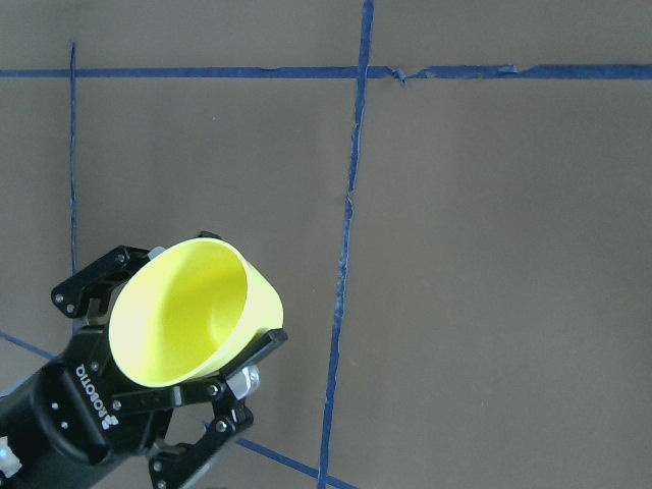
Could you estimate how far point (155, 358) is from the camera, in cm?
Approx. 24.8 cm.

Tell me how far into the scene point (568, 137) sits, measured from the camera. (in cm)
Approx. 34.1 cm.

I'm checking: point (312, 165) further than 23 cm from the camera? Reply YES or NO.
YES.

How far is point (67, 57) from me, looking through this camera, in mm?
Approx. 584 mm.

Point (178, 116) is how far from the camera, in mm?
Approx. 511 mm.

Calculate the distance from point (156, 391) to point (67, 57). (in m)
Approx. 0.520 m.

